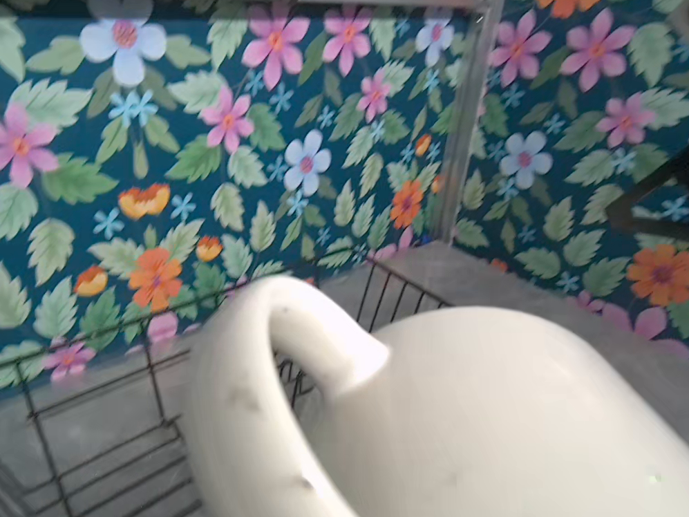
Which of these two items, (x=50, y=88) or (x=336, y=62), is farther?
(x=336, y=62)

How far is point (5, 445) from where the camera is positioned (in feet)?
1.416

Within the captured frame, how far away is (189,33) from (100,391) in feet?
1.293

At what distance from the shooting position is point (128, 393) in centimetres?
51.3

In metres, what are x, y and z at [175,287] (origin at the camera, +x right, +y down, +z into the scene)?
(-0.228, 0.038, 0.599)

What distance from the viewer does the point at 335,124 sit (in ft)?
2.293

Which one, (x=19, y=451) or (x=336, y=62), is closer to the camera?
(x=19, y=451)

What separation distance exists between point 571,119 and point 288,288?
806 millimetres

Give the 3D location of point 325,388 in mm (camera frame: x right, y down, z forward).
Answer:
(-4, 21, 79)

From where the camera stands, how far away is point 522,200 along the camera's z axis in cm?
84.8

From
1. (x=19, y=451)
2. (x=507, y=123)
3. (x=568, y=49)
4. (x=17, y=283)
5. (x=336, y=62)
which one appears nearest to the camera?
(x=19, y=451)

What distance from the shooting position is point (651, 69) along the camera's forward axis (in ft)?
2.238

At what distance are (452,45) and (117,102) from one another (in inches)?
22.19

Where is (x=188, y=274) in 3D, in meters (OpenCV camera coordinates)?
(-0.213, 0.021, 0.605)

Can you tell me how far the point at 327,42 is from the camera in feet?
2.102

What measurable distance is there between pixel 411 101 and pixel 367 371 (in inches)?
30.18

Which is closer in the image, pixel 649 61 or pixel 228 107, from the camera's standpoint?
pixel 228 107

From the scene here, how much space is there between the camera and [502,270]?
89.9 cm

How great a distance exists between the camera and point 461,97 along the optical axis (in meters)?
0.868

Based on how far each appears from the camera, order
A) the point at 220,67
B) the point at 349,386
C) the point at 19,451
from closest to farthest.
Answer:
the point at 349,386
the point at 19,451
the point at 220,67

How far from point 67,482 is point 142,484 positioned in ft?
0.230

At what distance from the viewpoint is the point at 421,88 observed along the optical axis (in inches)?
31.50

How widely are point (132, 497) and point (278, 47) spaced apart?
19.92 inches
